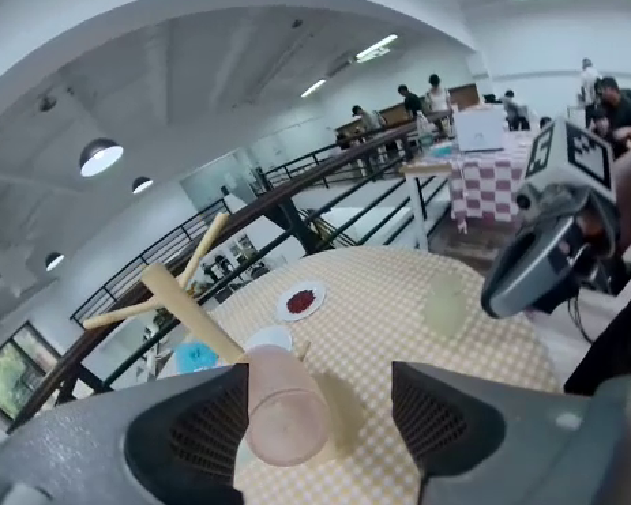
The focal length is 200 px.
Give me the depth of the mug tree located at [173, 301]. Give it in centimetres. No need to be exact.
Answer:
15cm.
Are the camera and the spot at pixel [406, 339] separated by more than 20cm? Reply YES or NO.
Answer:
YES
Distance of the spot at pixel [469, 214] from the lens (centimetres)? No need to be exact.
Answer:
Maybe 113cm.
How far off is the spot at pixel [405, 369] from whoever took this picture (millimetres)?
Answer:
74mm, roughly.
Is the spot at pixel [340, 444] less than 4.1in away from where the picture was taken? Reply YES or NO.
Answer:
NO
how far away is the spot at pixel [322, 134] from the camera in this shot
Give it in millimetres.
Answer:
The depth is 6534mm.
